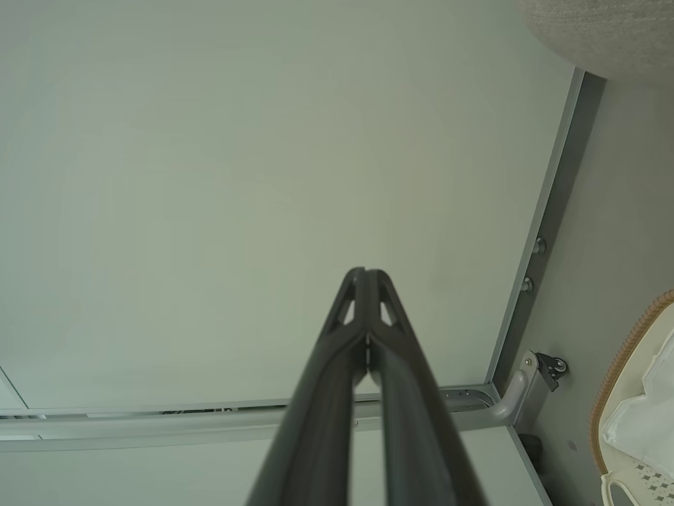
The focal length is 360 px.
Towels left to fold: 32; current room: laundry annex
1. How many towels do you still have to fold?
I have 32 towels left to fold.
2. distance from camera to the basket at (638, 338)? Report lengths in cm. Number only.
37.9
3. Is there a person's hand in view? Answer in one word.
No
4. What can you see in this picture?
My closed gripper is in front of large pale panels with metal edges, with a small caster wheel and part of a cream container with brown trim over a grey floor on the right.
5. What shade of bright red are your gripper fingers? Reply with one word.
Grey
